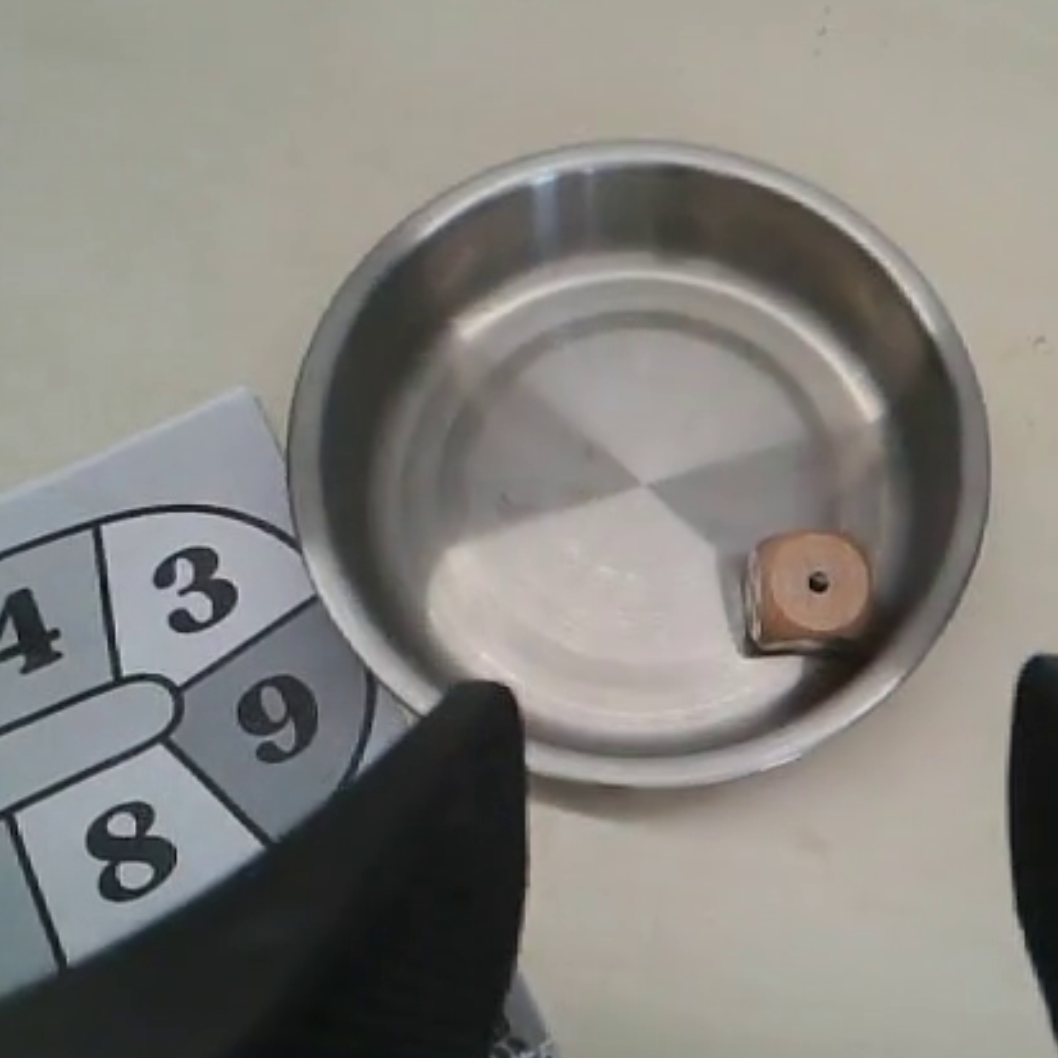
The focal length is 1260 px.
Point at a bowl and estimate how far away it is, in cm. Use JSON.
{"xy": [626, 362], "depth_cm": 38.0}
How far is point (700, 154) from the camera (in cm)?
36.2
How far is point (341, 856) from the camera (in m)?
0.083
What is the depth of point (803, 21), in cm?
44.0
